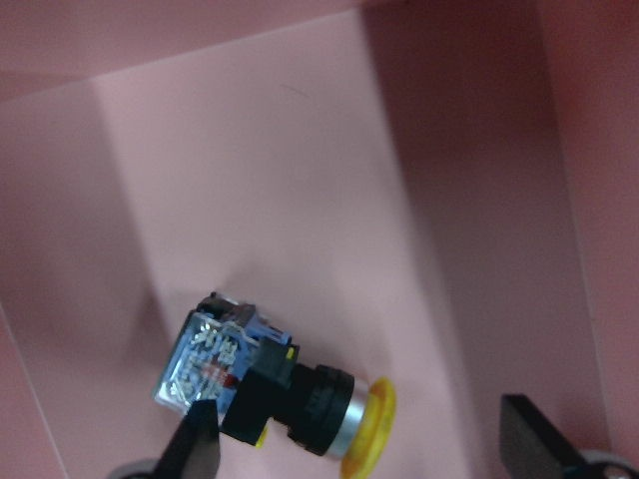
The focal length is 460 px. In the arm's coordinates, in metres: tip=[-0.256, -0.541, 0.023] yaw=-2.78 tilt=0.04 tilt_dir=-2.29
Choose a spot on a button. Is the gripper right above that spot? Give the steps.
Button: pixel (280, 390)
Going straight down, the gripper lands at: (355, 407)
Offset right in the image ≈ -0.025 m
Offset up in the image ≈ 0.010 m
Image right, in the arm's axes = (cos(yaw), sin(yaw)) = (cos(-2.78), sin(-2.78)) = (-0.935, -0.354)
Image up, in the arm's axes = (-sin(yaw), cos(yaw)) = (0.354, -0.935)
Move = offset right × image right + offset up × image up = -0.025 × (-0.935, -0.354) + 0.010 × (0.354, -0.935) = (0.027, -0.001) m
New position = tip + move = (-0.256, -0.541) + (0.027, -0.001) = (-0.229, -0.542) m
Distance to move = √(0.027² + (-0.001)²) = 0.027 m
Lined up (within 0.02 m)? 0.027 ≥ 0.02, so no
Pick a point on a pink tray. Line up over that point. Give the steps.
Pink tray: pixel (250, 170)
Going straight down, the gripper lands at: (355, 407)
Offset right in the image ≈ -0.036 m
Offset up in the image ≈ 0.083 m
Image right, in the arm's axes = (cos(yaw), sin(yaw)) = (cos(-2.78), sin(-2.78)) = (-0.935, -0.354)
Image up, in the arm's axes = (-sin(yaw), cos(yaw)) = (0.354, -0.935)
Move = offset right × image right + offset up × image up = -0.036 × (-0.935, -0.354) + 0.083 × (0.354, -0.935) = (0.063, -0.065) m
New position = tip + move = (-0.256, -0.541) + (0.063, -0.065) = (-0.193, -0.606) m
Distance to move = √(0.063² + (-0.065)²) = 0.091 m
Lined up before moving (within 0.02 m)? 0.091 ≥ 0.02, so no
